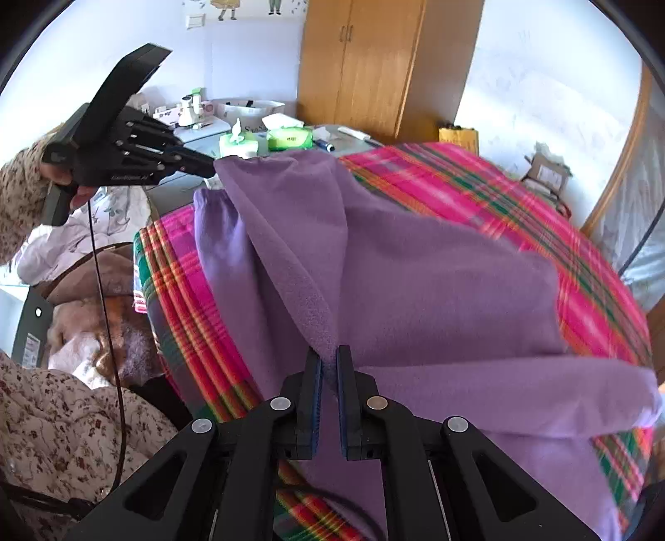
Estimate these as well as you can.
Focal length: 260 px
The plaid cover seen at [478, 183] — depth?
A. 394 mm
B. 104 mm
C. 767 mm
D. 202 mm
A.

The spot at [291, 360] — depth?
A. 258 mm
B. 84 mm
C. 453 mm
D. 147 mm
D.

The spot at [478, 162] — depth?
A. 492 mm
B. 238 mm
A.

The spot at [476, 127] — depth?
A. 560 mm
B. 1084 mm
B.

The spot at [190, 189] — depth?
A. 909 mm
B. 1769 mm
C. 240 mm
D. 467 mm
A.

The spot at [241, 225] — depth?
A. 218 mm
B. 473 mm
A.

